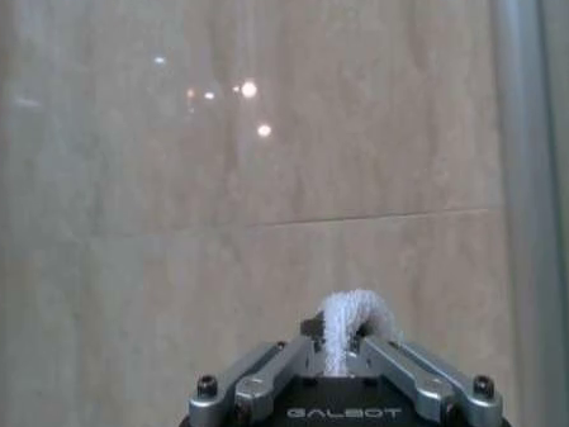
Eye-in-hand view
What distance is the spot at (148, 307) from the camera at, in centimetres?
Answer:
40.8
30cm: is the spot at (513, 207) farther than that from the camera? Return a boolean.
Answer:
true
From the camera, how far is the spot at (463, 309), in centimetres?
Answer:
38.9
If you stretched a string from the spot at (69, 133) straight to the spot at (255, 198), how long would it be, in centimetres?
Answer:
19.6
What's the range from the camera to the spot at (69, 133), in centimetres?
Answer:
42.6
Need depth of the spot at (0, 76) from the camera. Give it in centimetres.
Answer:
43.4
Work out how far the spot at (176, 297) is from the camera's viewpoint. Give it in centimetres.
Answer:
40.7
Depth estimate for the spot at (255, 198), please. Give it in centimetres.
Answer:
41.0
